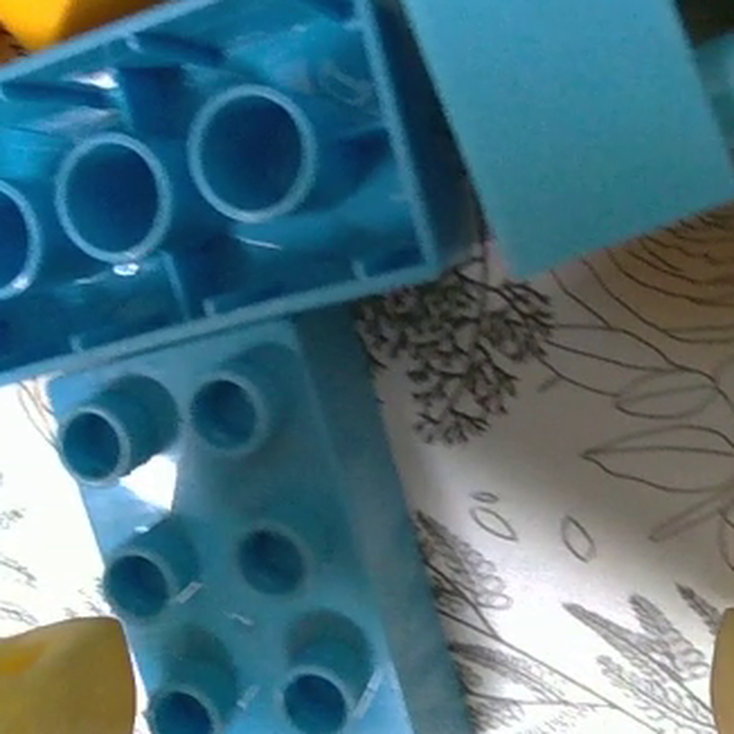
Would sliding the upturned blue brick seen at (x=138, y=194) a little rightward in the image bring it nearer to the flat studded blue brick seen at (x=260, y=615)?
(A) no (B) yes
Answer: (B) yes
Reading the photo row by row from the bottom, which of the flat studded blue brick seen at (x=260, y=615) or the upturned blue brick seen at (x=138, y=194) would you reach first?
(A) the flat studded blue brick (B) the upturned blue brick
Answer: (A) the flat studded blue brick
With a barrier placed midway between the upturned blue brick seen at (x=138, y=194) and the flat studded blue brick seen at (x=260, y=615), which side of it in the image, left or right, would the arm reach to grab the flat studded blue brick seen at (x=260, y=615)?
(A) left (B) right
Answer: (B) right
